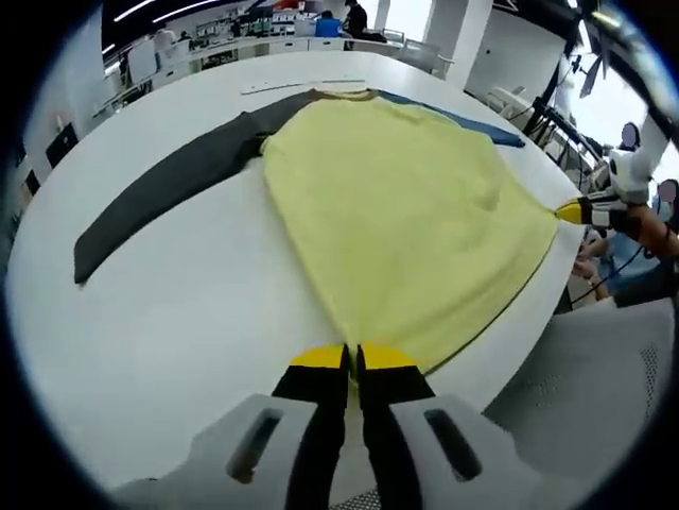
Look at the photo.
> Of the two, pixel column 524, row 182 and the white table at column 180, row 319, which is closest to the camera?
the white table at column 180, row 319
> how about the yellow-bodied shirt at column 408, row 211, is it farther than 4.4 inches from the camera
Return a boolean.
true
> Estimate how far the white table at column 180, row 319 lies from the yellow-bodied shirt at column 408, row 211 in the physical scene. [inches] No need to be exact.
8 inches
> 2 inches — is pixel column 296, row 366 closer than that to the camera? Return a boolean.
false
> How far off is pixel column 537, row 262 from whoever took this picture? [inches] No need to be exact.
7 inches
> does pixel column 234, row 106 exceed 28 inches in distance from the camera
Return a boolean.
false
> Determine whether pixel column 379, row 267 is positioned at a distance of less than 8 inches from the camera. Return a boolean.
true
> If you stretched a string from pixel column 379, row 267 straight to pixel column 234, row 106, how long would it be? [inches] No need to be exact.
14 inches
